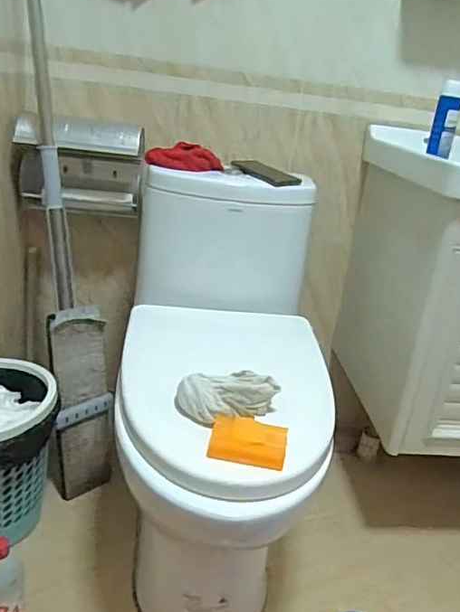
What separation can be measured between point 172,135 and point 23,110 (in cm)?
29.9

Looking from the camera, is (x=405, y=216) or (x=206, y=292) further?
(x=206, y=292)

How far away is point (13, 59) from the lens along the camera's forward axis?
3.325 feet

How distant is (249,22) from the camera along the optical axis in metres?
1.074

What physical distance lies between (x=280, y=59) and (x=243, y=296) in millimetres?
508

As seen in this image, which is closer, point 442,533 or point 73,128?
point 73,128

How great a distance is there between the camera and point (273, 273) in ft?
3.693

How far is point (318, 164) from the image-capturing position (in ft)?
3.956

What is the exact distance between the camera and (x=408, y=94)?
116.6 cm

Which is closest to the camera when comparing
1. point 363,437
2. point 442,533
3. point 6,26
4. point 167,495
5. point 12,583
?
point 167,495

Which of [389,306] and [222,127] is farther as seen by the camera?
[222,127]

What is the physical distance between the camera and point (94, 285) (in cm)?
128.7

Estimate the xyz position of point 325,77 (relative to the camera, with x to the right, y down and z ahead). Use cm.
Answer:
(20.5, -49.2, 112.7)

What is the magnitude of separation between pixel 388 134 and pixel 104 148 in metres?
0.589

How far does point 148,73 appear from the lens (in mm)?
1113

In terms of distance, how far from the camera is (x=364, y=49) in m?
1.111

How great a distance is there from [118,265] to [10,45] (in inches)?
20.03

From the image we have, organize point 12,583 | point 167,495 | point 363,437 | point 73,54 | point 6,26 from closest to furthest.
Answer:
point 167,495 < point 12,583 < point 6,26 < point 73,54 < point 363,437

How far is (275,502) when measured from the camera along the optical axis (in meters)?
0.714

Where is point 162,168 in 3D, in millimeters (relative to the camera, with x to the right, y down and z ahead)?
(-131, -268, 1041)

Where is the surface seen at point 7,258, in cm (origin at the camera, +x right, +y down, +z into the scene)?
(-44.5, -9.5, 109.5)

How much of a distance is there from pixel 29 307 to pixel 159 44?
642mm

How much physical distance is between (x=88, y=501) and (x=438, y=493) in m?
0.782
